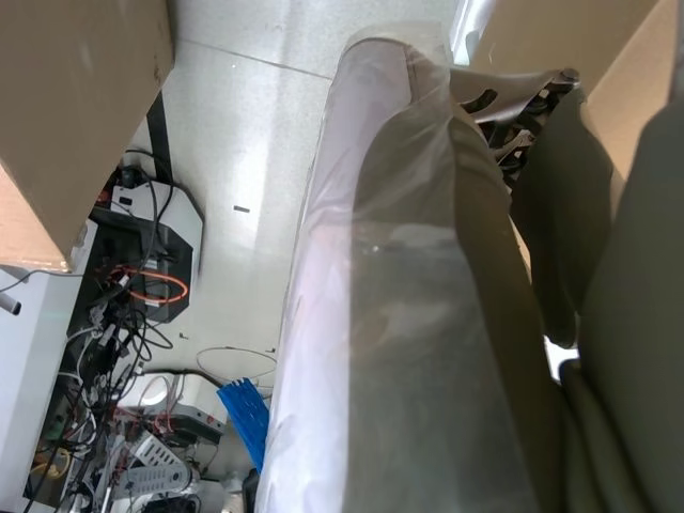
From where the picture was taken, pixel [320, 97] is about 77 cm away.
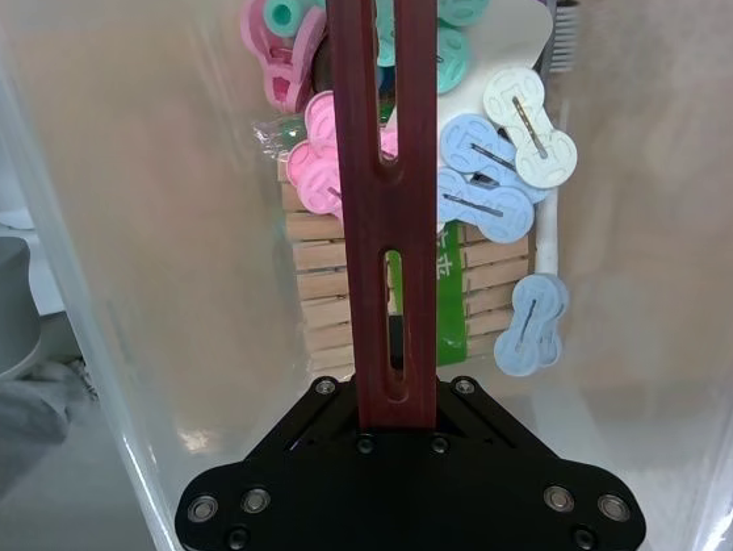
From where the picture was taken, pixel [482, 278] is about 27 cm away.
